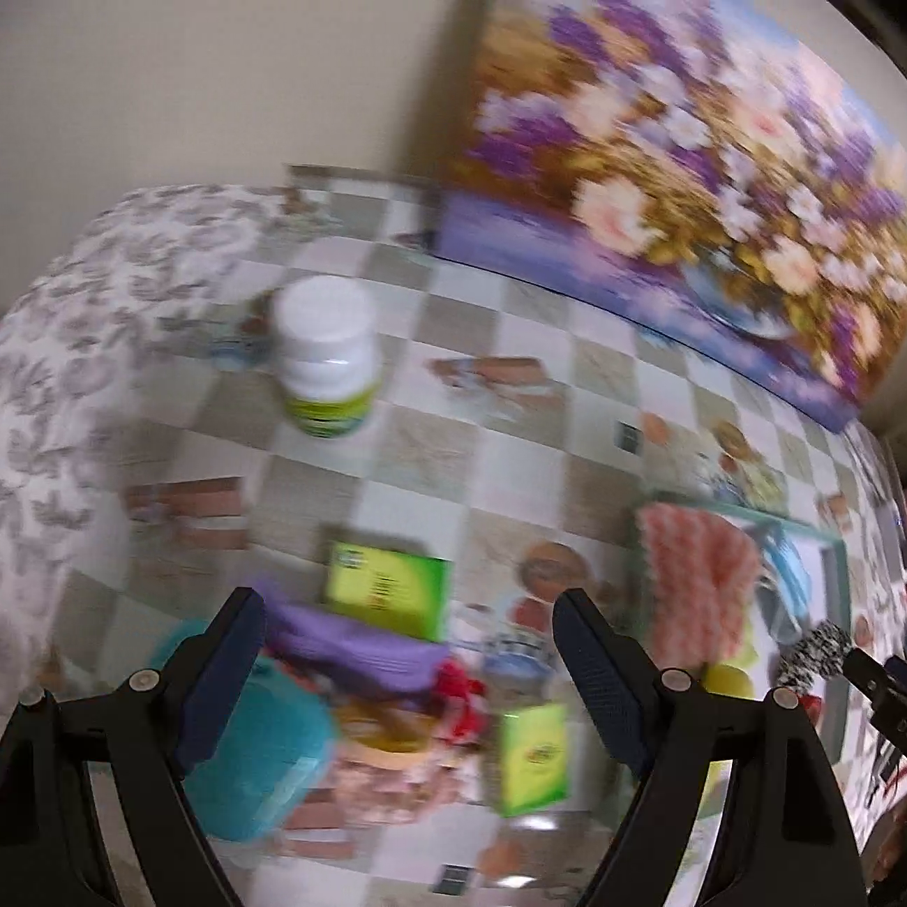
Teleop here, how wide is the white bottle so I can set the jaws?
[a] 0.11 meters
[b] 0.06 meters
b
